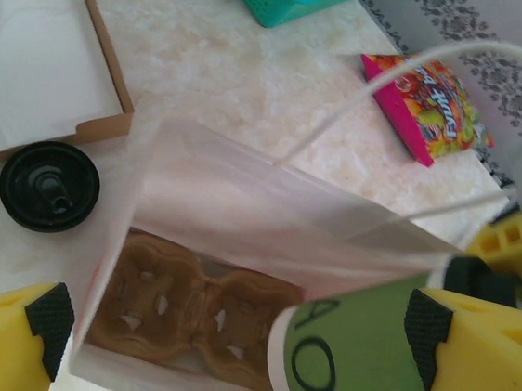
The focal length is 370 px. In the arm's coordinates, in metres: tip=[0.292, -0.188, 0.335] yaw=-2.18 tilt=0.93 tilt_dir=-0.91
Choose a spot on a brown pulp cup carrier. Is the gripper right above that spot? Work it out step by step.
Brown pulp cup carrier: at (187, 303)
Going straight down, the gripper lands at: (123, 325)
Gap right in the image ~ 0.059 m
Gap up in the image ~ 0.022 m
Image right, in the arm's axes = (cos(yaw), sin(yaw)) = (cos(-2.18), sin(-2.18)) = (-0.572, -0.820)
Image up, in the arm's axes = (-sin(yaw), cos(yaw)) = (0.820, -0.572)
Move = gap right * image right + gap up * image up = 0.059 * (-0.572, -0.820) + 0.022 * (0.820, -0.572) = (-0.016, -0.061) m
Target = tip + move = (0.292, -0.188) + (-0.016, -0.061) = (0.276, -0.249) m
Length of the move = sqrt((-0.016)**2 + (-0.061)**2) = 0.063 m
Lined up (within 0.02 m)? 0.063 >= 0.02, so no
